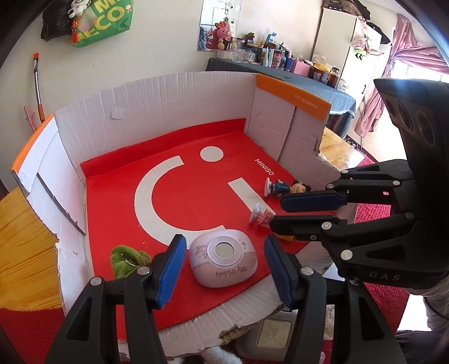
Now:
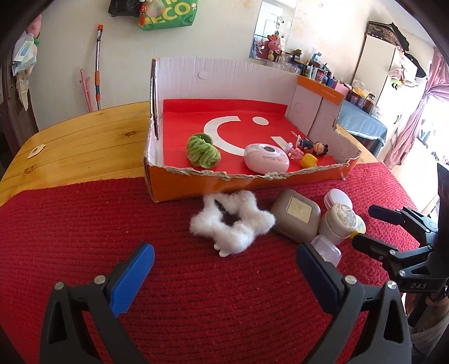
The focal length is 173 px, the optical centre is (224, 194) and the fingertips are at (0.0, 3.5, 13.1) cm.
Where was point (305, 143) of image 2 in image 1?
[278, 188]
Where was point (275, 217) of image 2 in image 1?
[241, 358]
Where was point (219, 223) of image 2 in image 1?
out of view
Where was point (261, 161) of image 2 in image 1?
[214, 280]
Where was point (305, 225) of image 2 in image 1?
[280, 353]
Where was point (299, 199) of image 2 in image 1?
[273, 319]
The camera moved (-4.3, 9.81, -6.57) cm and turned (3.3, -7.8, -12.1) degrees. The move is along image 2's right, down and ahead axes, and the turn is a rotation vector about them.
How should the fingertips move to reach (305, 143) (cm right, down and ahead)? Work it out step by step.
Match in image 1: (278, 188)
Lens distortion: too large to triangulate
Estimated depth ~ 23.4 cm
Right of the camera ~ 12.3 cm
Down from the camera ~ -7.8 cm
From the fingertips = (right, down, depth) - fingertips = (12.3, -7.8, 23.4) - (0.0, 3.5, 13.1) = (12.3, -11.3, 10.3) cm
Would the fingertips close on that exact spot? no
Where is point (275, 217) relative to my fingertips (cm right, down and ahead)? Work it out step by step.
Match in image 1: (241, 358)
Lens distortion: too large to triangulate
Estimated depth ~ 13.9 cm
Right of the camera = (x - centre x) * depth / focal length = (275 - 224) * 13.9 / 173 = 4.1 cm
Down from the camera = (y - centre y) * depth / focal length = (217 - 194) * 13.9 / 173 = 1.8 cm
From the fingertips = (right, down, depth) - fingertips = (4.1, 1.8, 13.9) - (0.0, 3.5, 13.1) = (4.1, -1.7, 0.8) cm
Would the fingertips close on that exact spot? maybe
